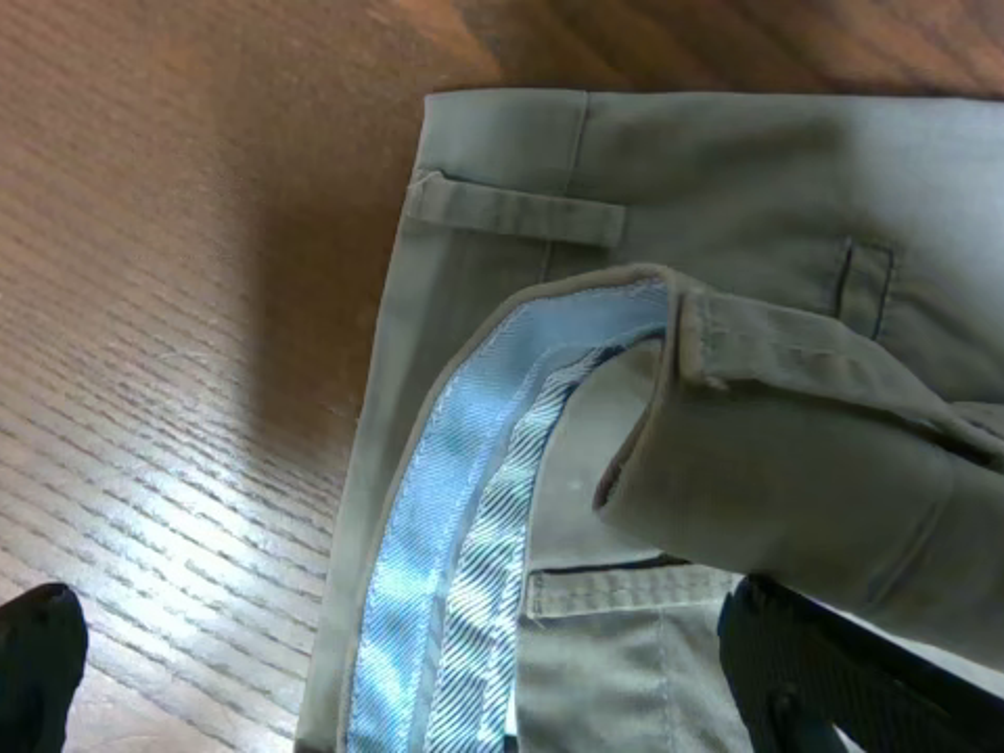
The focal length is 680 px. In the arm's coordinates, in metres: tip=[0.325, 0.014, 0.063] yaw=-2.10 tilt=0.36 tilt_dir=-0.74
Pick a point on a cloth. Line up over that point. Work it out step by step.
Cloth: at (806, 431)
Going straight down, the gripper lands at: (377, 482)
Error right in the image ≈ 0.057 m
Error up in the image ≈ 0.027 m
Image right, in the arm's axes = (cos(yaw), sin(yaw)) = (cos(-2.10), sin(-2.10)) = (-0.505, -0.863)
Image up, in the arm's axes = (-sin(yaw), cos(yaw)) = (0.863, -0.505)
Move = error right * image right + error up * image up = 0.057 * (-0.505, -0.863) + 0.027 * (0.863, -0.505) = (-0.005, -0.063) m
Goal = tip + move = (0.325, 0.014) + (-0.005, -0.063) = (0.320, -0.049) m
Distance to move = sqrt((-0.005)^2 + (-0.063)^2) = 0.063 m
Lined up before the move (within 0.02 m)? 0.063 >= 0.02, so no
